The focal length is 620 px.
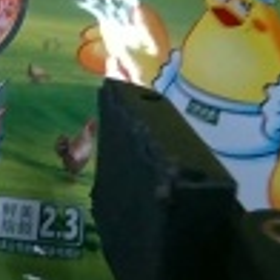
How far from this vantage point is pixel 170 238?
7.8 centimetres

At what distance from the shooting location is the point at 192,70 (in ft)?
0.483

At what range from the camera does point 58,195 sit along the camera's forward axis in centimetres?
13.1

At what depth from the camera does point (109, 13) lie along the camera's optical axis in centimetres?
14.7

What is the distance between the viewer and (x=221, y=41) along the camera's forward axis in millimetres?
152

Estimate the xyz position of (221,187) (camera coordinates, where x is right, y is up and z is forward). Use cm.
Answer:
(0.9, -0.5, 7.7)

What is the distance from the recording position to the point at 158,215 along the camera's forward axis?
0.078 m

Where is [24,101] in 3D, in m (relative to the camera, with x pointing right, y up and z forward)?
(-0.025, 0.008, 0.136)

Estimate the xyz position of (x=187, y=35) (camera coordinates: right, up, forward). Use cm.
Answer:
(1.0, 2.4, 15.0)

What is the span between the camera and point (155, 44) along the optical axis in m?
0.147

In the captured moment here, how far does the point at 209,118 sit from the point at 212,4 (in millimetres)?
30

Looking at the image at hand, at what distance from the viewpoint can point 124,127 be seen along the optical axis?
0.091 metres

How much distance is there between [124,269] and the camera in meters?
0.091

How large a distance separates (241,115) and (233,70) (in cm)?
1.1
